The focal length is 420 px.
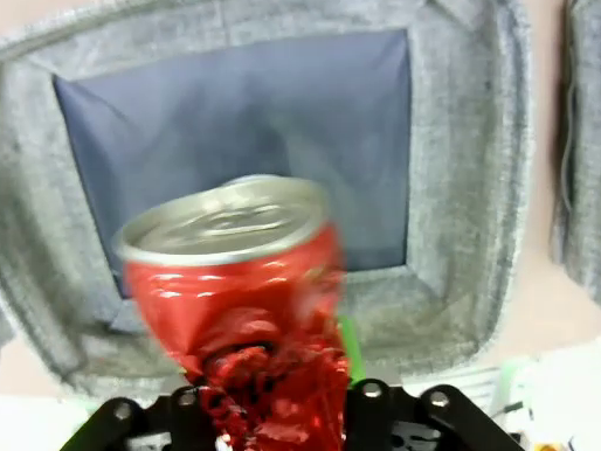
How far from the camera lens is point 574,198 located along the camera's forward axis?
251mm

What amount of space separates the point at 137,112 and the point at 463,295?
231mm

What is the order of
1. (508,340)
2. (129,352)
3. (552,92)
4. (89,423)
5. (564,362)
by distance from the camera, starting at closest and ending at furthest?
1. (89,423)
2. (552,92)
3. (129,352)
4. (508,340)
5. (564,362)

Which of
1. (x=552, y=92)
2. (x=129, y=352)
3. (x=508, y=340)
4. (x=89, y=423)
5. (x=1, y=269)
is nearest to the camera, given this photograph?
(x=89, y=423)

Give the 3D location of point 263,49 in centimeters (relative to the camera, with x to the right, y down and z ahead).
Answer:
(-1.9, -9.7, 22.3)

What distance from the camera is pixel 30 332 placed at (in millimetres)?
216

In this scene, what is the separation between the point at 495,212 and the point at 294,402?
0.160 meters

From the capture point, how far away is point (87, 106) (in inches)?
8.80

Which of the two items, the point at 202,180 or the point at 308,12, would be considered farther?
the point at 202,180

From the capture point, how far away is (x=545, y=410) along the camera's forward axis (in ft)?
1.603

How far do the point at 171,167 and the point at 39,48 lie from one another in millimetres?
107

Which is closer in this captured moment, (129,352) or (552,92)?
(552,92)

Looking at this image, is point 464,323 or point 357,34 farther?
point 464,323

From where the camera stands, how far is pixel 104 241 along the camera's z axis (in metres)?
0.266

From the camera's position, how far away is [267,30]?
0.216 m

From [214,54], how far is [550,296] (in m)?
0.318

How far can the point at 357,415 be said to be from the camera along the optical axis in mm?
95

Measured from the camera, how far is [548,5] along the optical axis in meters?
0.217

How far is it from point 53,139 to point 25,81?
4.1cm

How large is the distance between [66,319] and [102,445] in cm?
20.0

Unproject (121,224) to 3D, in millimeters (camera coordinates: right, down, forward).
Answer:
(-116, -1, 260)

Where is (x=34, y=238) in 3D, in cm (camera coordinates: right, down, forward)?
(-16.8, 0.8, 23.5)

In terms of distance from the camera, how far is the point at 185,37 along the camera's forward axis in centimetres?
21.1
